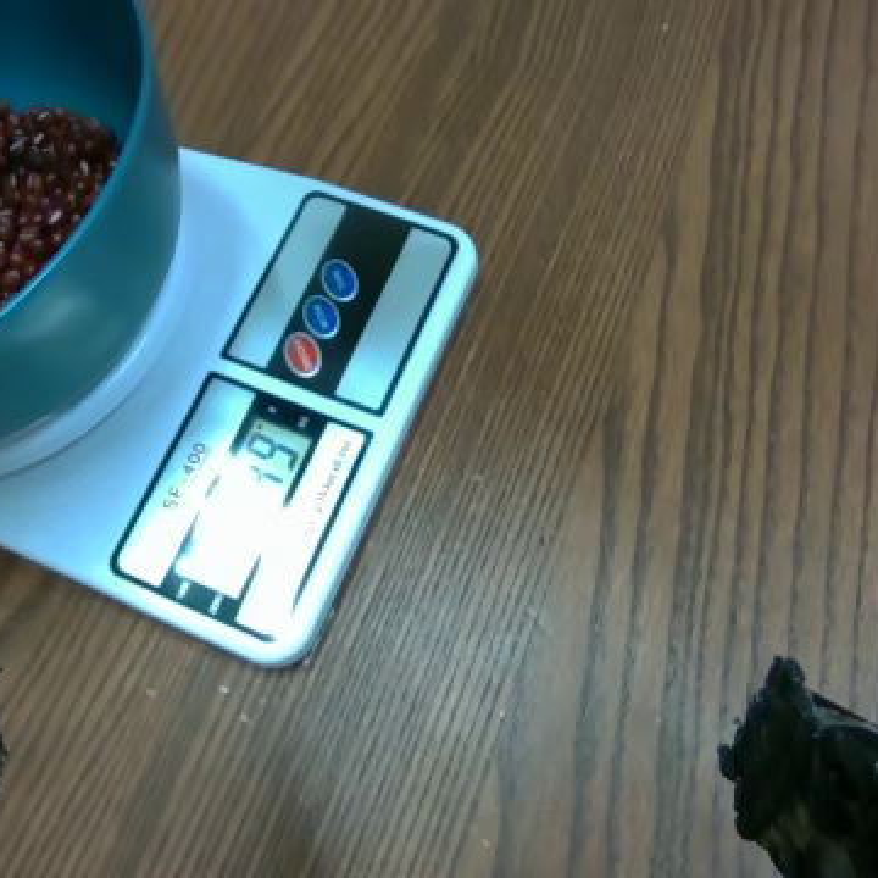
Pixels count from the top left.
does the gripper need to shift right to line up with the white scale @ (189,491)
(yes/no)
No.
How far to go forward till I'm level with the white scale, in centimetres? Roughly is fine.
~13 cm.
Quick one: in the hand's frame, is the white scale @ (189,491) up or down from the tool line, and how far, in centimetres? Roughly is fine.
Down: 5 cm.
